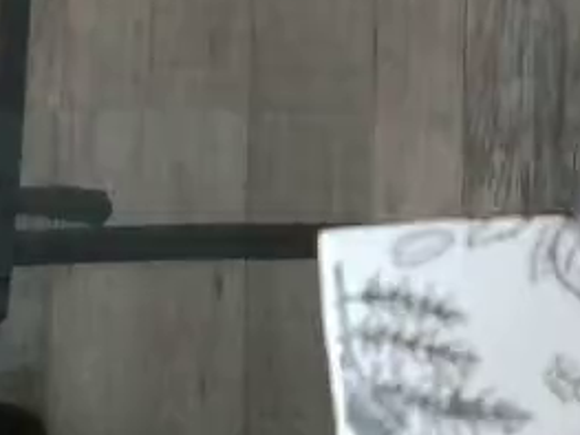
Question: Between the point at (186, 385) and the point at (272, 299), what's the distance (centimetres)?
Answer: 6.2 centimetres

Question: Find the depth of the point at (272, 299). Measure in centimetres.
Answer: 68.1 centimetres

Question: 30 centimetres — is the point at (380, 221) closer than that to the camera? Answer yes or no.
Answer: no

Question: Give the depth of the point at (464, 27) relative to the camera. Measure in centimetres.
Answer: 70.4 centimetres

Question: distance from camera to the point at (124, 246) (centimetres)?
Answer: 69.4 centimetres

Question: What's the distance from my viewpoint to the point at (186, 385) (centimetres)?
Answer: 67.5 centimetres

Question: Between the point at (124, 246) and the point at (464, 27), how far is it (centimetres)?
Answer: 21.0 centimetres

